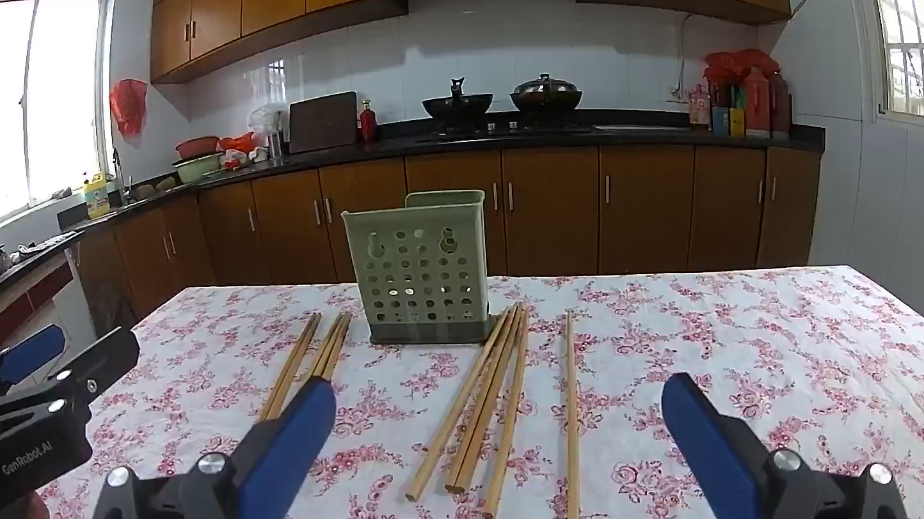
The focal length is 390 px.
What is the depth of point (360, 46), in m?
1.766
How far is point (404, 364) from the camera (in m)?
0.358
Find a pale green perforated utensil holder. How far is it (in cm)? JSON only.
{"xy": [418, 259], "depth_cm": 35.7}
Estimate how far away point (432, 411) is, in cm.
29.5
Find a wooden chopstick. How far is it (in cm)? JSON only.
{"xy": [436, 446], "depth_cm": 25.5}
